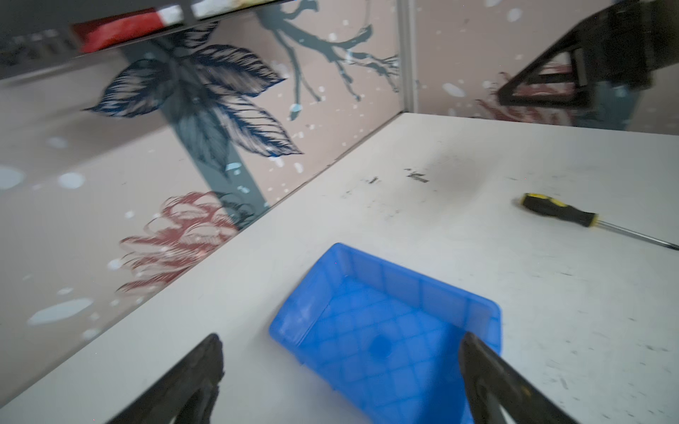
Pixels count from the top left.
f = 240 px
Of the spot at pixel (541, 255) and the spot at pixel (344, 119), is the latter farther from the camera?
=> yes
Could you estimate how far the spot at pixel (481, 393) is from the camera? Roughly is fine.
=> approximately 8 centimeters
is the spot at pixel (231, 160) nearer to camera compared to the spot at pixel (154, 113)
=> no
what depth is the spot at pixel (152, 195) at
Roughly is fine.
=> approximately 42 centimeters
is the spot at pixel (232, 48) closer than 35 centimeters to the camera
=> no
Between the spot at pixel (152, 195) and the spot at pixel (232, 48), how far is it? Roughly is fine.
=> approximately 29 centimeters
